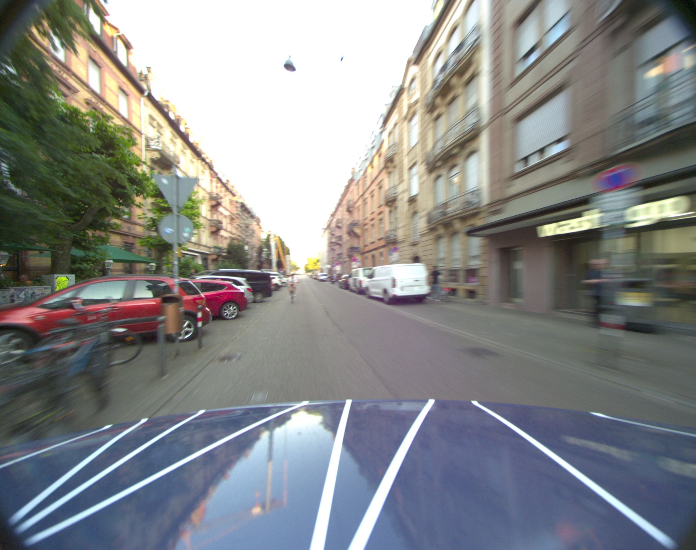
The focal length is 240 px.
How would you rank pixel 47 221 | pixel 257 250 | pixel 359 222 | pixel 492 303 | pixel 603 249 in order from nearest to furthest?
pixel 47 221, pixel 603 249, pixel 492 303, pixel 359 222, pixel 257 250

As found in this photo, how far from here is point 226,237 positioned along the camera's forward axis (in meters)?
40.0

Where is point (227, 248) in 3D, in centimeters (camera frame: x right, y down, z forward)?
(-1755, -421, 3519)

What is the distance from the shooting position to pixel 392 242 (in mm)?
21076

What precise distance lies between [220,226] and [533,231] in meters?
38.6

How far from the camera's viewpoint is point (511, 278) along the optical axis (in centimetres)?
990

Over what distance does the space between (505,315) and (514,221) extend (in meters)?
3.29

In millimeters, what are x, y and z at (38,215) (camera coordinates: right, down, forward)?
(-6794, -1367, 5347)

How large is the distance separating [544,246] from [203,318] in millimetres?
10286

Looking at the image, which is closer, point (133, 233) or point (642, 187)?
point (642, 187)

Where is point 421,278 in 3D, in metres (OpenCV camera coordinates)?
(3.37, 0.02, 11.41)

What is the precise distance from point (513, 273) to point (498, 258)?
88cm

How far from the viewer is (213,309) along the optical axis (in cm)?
838

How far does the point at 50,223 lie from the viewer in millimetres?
5809

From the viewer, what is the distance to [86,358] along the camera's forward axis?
2.68 meters

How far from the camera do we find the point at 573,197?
718 cm

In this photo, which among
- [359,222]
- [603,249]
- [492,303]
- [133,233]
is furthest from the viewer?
[359,222]

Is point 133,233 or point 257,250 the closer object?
point 133,233

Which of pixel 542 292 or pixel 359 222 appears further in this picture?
pixel 359 222

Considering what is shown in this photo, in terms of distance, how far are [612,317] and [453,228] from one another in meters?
9.93

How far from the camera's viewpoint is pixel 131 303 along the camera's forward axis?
5376 millimetres

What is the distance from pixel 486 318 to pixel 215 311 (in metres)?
9.25

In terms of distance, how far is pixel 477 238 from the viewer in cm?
1021
